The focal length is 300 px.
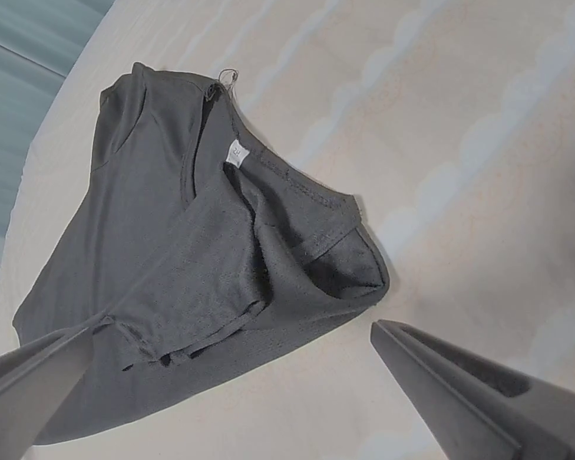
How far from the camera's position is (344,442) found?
135 mm

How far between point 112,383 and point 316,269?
21.7 centimetres

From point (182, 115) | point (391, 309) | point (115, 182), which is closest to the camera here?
point (391, 309)

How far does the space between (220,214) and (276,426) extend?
5.01 inches

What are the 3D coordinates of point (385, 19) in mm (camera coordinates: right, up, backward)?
(67, 128, -164)

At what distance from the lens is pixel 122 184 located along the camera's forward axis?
30.9 centimetres

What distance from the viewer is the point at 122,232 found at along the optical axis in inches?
11.15

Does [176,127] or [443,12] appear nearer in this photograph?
[443,12]

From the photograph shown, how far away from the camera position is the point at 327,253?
15.6 centimetres

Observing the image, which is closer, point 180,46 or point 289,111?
point 289,111

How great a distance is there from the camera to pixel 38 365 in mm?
56

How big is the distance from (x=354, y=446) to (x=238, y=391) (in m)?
0.071

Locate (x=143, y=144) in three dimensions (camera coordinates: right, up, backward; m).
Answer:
(-0.158, 0.092, -0.302)

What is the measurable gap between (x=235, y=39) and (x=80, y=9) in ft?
4.896

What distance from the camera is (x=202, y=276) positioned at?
19.0 centimetres

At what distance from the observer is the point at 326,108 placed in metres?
0.179

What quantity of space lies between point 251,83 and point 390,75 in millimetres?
116

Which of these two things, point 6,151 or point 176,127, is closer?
point 176,127

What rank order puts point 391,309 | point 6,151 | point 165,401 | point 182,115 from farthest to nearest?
point 6,151, point 182,115, point 165,401, point 391,309

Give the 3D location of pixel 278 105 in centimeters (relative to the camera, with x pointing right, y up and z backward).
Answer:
(-0.4, 8.6, -20.3)

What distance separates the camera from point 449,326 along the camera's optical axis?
4.80 inches

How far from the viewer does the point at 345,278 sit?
148 mm

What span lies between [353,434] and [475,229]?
0.343ft
